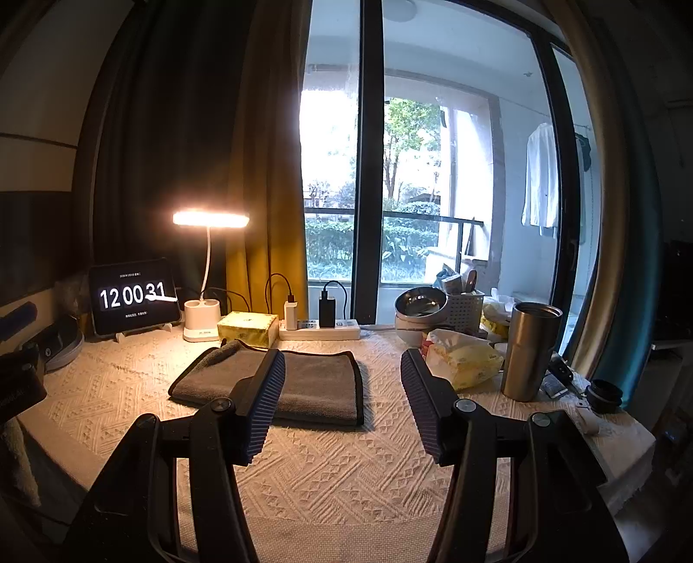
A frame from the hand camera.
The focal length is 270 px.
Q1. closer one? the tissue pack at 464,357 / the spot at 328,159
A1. tissue pack at 464,357

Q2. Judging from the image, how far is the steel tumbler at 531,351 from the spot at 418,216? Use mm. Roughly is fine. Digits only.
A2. 2081

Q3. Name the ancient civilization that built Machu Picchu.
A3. Machu Picchu was built by the Inca civilization.

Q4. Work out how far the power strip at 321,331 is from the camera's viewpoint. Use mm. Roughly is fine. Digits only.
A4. 609

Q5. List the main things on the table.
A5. On the table are a lamp, a digital clock display, a folded grey cloth, a power strip, tissue packs, a metal bowl and a tumbler.

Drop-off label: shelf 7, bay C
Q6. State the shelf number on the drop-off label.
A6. Shelf 7

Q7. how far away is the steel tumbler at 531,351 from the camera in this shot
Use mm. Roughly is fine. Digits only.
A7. 320

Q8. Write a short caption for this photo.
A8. A two-jawed gripper reaches over a cloth-covered table beside a bright glass door.

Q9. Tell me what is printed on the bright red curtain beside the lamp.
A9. The curtain beside the lamp is mustard yellow, not red.

